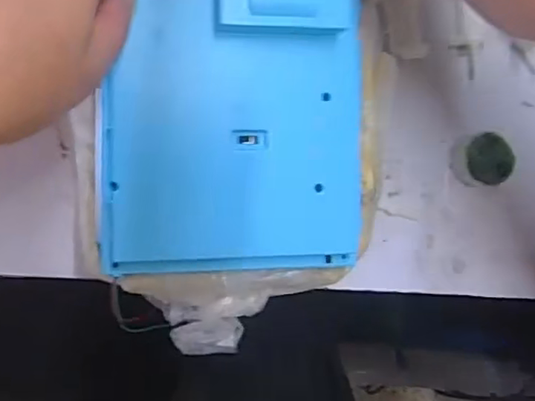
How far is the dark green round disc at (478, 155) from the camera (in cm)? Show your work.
Opposite edges: (449, 159), (516, 159)
True span ≈ 4.0 cm
Apparent span = 516 - 449 = 67 px
Focal length ≈ 570 px
Depth = focal length * true span / apparent span = 570 * 4.0 / 67 = 34.0 cm
